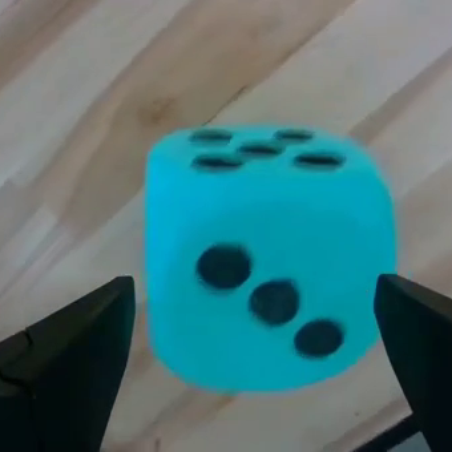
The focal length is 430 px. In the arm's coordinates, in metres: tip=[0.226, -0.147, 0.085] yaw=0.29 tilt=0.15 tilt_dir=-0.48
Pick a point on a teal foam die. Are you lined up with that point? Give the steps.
Teal foam die: pixel (263, 273)
Spot straight below the gripper: (248, 253)
Gap right in the picture: about 0.005 m
Gap up in the picture: about -0.007 m
Picture right, in the arm's axes = (cos(yaw), sin(yaw)) = (cos(0.29), sin(0.29)) = (0.958, 0.286)
Picture up, in the arm's axes = (-sin(yaw), cos(yaw)) = (-0.286, 0.958)
Move = gap right * picture right + gap up * picture up = 0.005 * (0.958, 0.286) + (-0.007) * (-0.286, 0.958) = (0.007, -0.005) m
Target = tip + move = (0.226, -0.147) + (0.007, -0.005) = (0.233, -0.152) m
Length of the move = sqrt(0.007^2 + (-0.005)^2) = 0.009 m
Lined up (within 0.02 m)? 0.009 < 0.02, so yes
